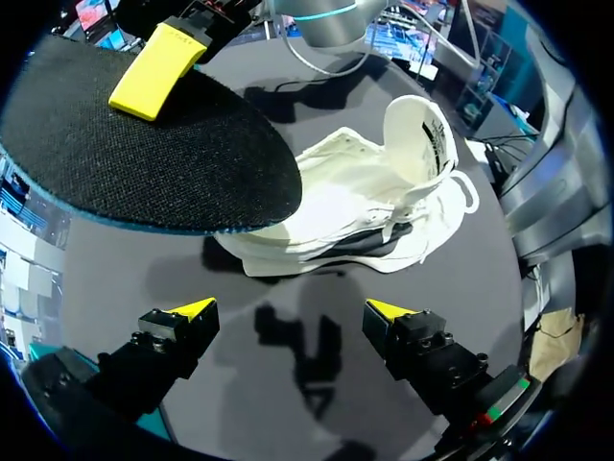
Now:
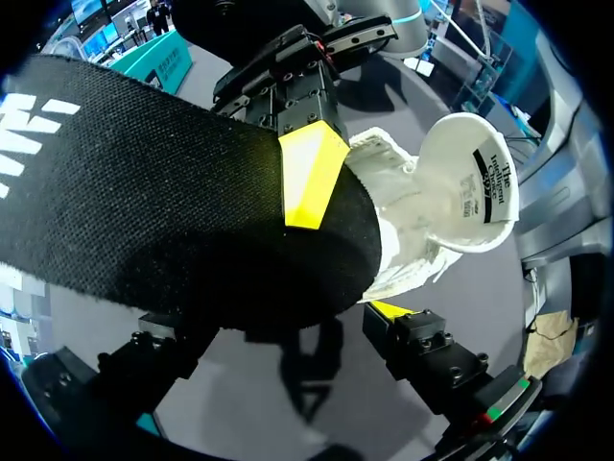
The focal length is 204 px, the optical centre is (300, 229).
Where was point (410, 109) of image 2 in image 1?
hidden
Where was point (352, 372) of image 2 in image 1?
[356, 372]
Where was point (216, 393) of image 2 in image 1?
[225, 393]
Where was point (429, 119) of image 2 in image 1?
hidden
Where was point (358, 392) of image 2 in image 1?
[362, 392]
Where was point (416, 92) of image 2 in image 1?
hidden
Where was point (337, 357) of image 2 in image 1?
[341, 358]
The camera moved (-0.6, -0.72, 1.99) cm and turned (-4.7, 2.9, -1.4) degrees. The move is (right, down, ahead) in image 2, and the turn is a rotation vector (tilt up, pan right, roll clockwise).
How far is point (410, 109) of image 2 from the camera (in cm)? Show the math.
In image 1: hidden, so can't triangulate
Depth ≈ 29.1 cm
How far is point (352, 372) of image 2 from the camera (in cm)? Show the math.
In image 1: (356, 372)
Lens distortion: too large to triangulate
Depth ≈ 16.3 cm
